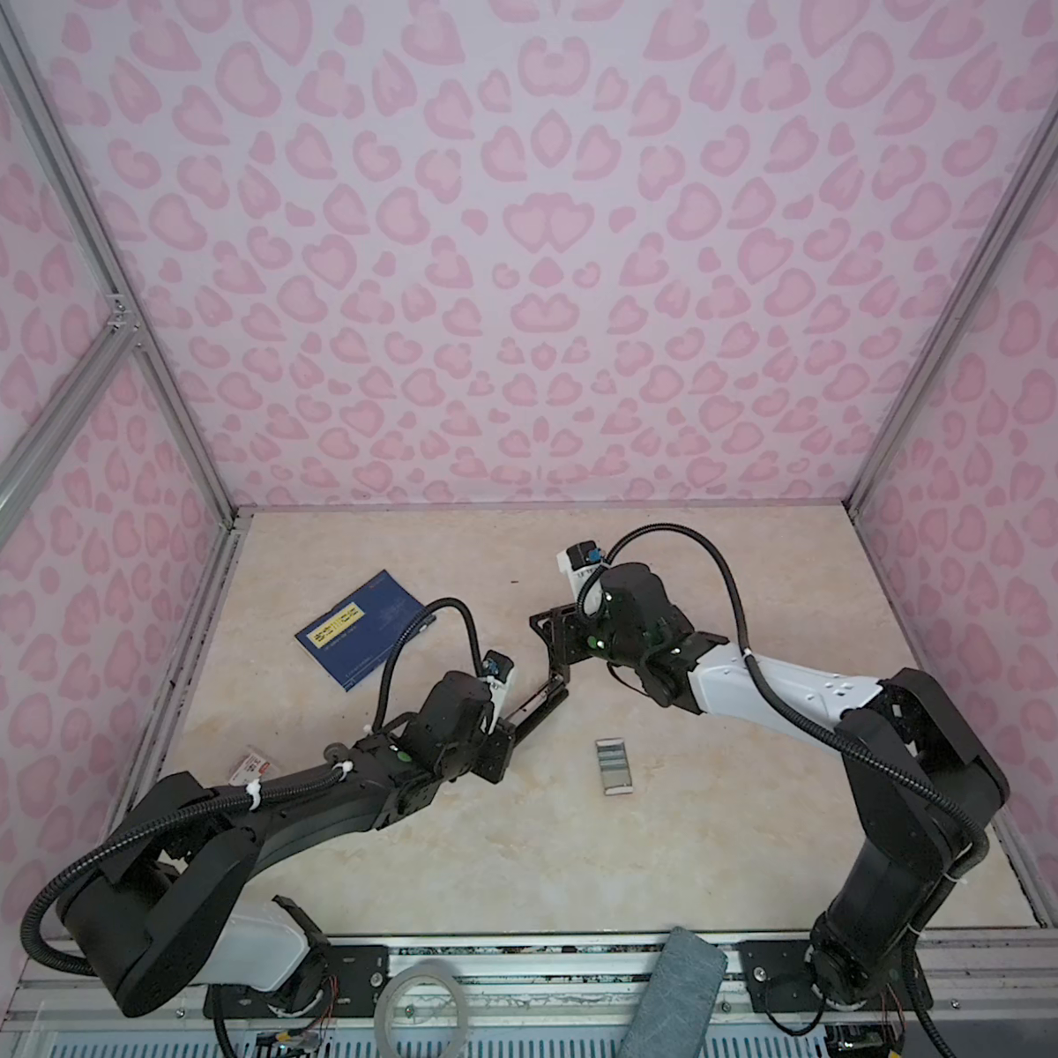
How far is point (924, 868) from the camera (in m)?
0.484
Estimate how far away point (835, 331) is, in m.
1.000
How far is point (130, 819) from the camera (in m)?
0.459
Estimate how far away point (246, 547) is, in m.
1.177
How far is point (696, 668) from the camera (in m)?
0.655
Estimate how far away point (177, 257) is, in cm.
90.8
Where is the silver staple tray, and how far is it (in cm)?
(613, 760), 91.5 cm
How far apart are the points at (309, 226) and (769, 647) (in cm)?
90.9
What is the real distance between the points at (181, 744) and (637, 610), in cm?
68.1
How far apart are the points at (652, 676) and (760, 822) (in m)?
0.338
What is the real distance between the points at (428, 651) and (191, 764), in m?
0.367
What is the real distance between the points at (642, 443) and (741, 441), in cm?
17.4
